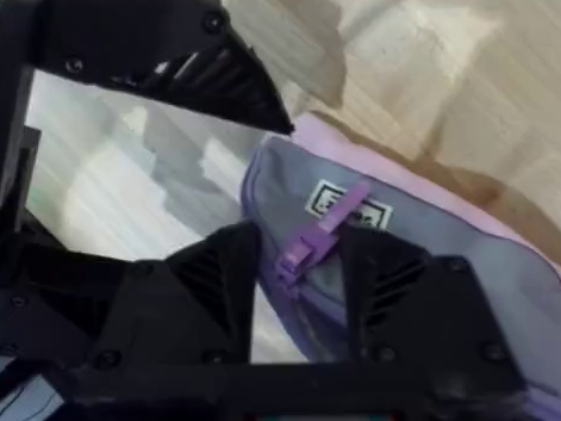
What's the 3D distance the point at (x=1, y=333) to the point at (x=209, y=159)?
Answer:
~15.3 centimetres
Please report the distance between the lens and the point at (x=209, y=159).
Answer:
Maybe 29.7 centimetres.
Let me know the depth of the point at (x=126, y=80).
Answer:
15.3 centimetres from the camera.
